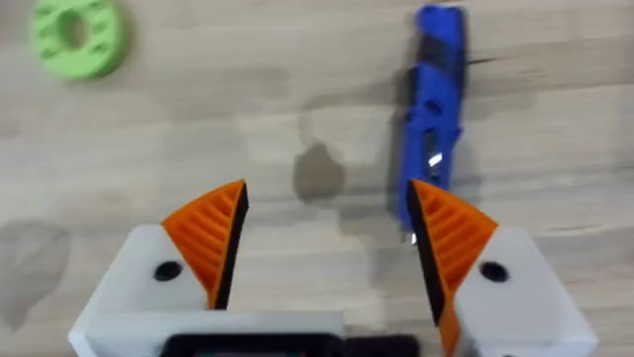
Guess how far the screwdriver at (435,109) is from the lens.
approx. 0.331 metres

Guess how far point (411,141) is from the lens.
approx. 0.337 metres

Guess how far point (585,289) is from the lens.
approx. 0.382 metres

